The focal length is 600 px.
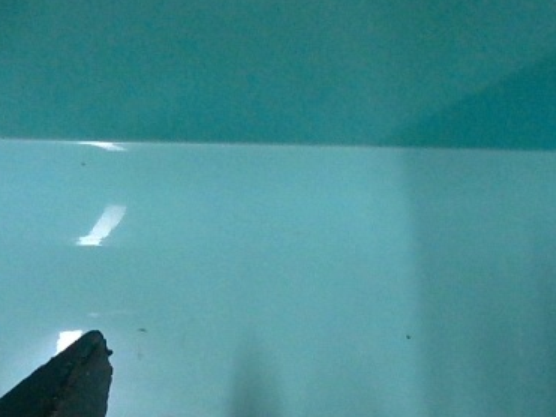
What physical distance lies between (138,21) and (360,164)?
6.9 cm

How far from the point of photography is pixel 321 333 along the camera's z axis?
14.7 centimetres

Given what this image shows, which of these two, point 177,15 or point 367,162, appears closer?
point 177,15

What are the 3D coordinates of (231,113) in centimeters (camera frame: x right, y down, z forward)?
(-1.2, -2.5, 15.8)

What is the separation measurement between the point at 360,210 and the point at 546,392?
64 millimetres

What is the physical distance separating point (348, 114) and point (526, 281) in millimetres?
63

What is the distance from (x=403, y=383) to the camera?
141 millimetres

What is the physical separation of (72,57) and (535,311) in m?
0.128

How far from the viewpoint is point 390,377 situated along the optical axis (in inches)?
5.59

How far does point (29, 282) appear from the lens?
15.6cm

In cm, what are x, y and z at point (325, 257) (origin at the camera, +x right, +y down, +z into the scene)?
(1.2, 1.3, 15.6)

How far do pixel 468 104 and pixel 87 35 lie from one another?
3.63 inches

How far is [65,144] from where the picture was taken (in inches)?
6.82

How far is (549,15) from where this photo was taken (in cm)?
12.4

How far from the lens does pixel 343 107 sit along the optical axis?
15.4 cm

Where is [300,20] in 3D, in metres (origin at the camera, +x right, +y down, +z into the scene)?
(0.005, -0.040, 0.129)

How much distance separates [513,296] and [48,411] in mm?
114

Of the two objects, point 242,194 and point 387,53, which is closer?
point 387,53

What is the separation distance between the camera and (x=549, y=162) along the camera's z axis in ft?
0.541

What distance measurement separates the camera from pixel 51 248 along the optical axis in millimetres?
160
